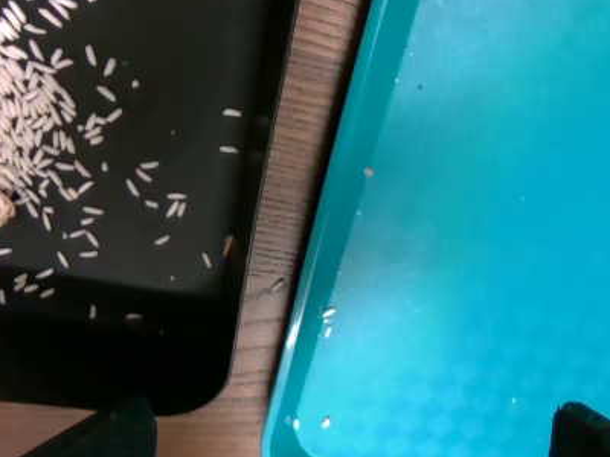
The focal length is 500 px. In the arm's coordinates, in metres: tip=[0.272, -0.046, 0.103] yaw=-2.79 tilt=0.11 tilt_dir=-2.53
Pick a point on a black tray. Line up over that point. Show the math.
Black tray: pixel (192, 29)
Going straight down, the gripper lands at: (324, 226)
Offset right in the image ≈ -0.041 m
Offset up in the image ≈ 0.067 m
Image right, in the arm's axes = (cos(yaw), sin(yaw)) = (cos(-2.79), sin(-2.79)) = (-0.939, -0.344)
Image up, in the arm's axes = (-sin(yaw), cos(yaw)) = (0.344, -0.939)
Move = offset right × image right + offset up × image up = -0.041 × (-0.939, -0.344) + 0.067 × (0.344, -0.939) = (0.062, -0.049) m
Target = tip + move = (0.272, -0.046) + (0.062, -0.049) = (0.334, -0.095) m
Distance to move = √(0.062² + (-0.049)²) = 0.079 m
Already lined up (within 0.02 m)? 0.079 ≥ 0.02, so no
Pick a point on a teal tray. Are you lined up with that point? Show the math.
Teal tray: pixel (575, 242)
Going straight down, the gripper lands at: (324, 226)
Offset right in the image ≈ 0.109 m
Offset up in the image ≈ -0.016 m
Image right, in the arm's axes = (cos(yaw), sin(yaw)) = (cos(-2.79), sin(-2.79)) = (-0.939, -0.344)
Image up, in the arm's axes = (-sin(yaw), cos(yaw)) = (0.344, -0.939)
Move = offset right × image right + offset up × image up = 0.109 × (-0.939, -0.344) + (-0.016) × (0.344, -0.939) = (-0.108, -0.022) m
Target = tip + move = (0.272, -0.046) + (-0.108, -0.022) = (0.164, -0.068) m
Distance to move = √((-0.108)² + (-0.022)²) = 0.110 m
Lined up (within 0.02 m)? 0.110 ≥ 0.02, so no
